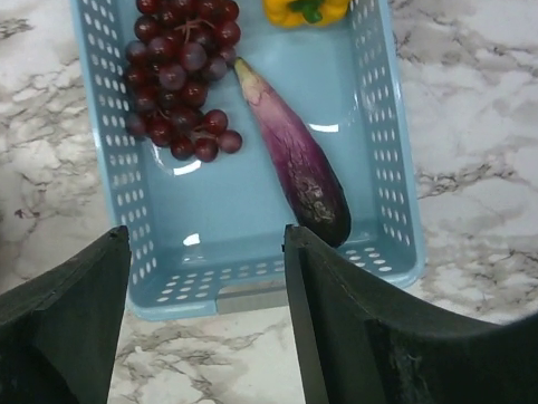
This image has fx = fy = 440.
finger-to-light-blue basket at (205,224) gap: 23.9 cm
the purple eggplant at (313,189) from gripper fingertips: 20.3 cm
